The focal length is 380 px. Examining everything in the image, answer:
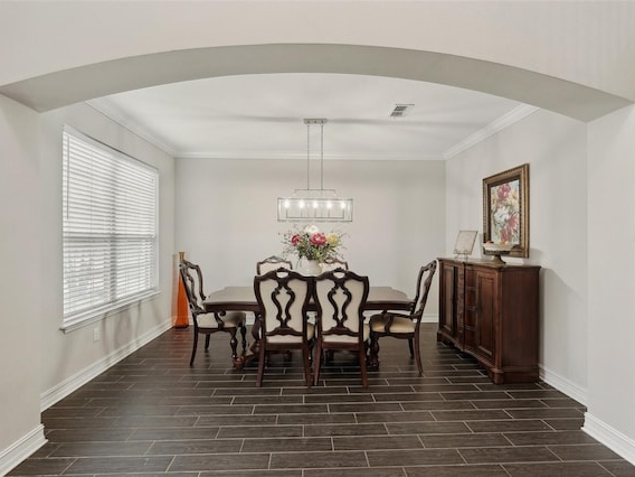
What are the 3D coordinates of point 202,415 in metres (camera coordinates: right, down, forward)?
(-0.84, 1.30, 2.77)

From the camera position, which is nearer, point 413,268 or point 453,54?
point 453,54

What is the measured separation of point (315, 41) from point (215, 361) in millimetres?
3256

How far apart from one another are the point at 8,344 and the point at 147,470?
1071mm

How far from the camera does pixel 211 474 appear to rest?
2.10m

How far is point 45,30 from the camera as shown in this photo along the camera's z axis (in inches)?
80.5

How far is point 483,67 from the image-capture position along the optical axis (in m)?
2.15

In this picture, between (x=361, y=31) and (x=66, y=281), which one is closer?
(x=361, y=31)

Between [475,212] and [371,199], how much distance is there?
5.26ft

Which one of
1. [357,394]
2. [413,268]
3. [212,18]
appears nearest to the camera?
[212,18]

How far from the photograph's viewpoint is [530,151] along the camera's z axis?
3707 mm

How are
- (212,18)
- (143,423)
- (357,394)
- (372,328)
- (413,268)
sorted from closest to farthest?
(212,18)
(143,423)
(357,394)
(372,328)
(413,268)

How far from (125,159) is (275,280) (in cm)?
238

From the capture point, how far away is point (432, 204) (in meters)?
5.96

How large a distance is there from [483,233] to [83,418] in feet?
14.2

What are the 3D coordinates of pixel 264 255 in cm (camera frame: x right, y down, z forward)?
(-82, 27, 588)

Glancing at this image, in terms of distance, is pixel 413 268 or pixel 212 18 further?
pixel 413 268

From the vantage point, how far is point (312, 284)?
10.8ft

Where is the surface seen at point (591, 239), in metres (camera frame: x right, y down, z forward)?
(1.82, 0.00, 2.52)

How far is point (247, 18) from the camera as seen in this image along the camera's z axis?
2.01 meters

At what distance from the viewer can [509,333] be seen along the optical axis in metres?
3.41

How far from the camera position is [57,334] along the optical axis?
3074mm

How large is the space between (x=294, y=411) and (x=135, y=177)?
332 cm
